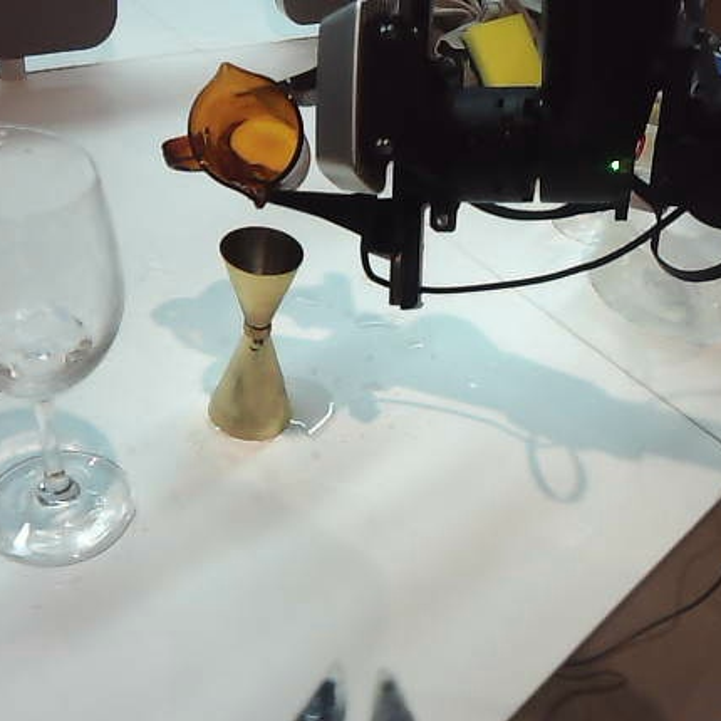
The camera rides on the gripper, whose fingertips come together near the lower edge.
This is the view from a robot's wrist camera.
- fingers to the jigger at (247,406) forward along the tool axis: 33.5 cm
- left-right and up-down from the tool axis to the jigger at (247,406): 10.5 cm left / 14.4 cm down
